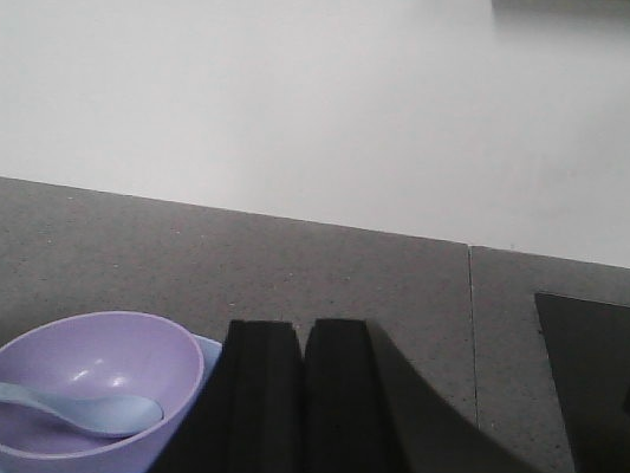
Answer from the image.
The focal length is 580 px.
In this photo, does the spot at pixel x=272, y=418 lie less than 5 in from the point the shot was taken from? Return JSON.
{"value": true}
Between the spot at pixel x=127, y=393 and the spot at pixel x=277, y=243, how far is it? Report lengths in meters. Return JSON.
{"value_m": 0.291}
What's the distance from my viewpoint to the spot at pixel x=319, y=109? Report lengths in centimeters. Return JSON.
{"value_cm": 67.3}
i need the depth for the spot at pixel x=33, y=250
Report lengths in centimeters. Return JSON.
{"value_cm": 61.9}
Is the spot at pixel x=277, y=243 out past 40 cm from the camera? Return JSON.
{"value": true}
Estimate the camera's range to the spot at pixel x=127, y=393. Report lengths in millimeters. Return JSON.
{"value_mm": 410}
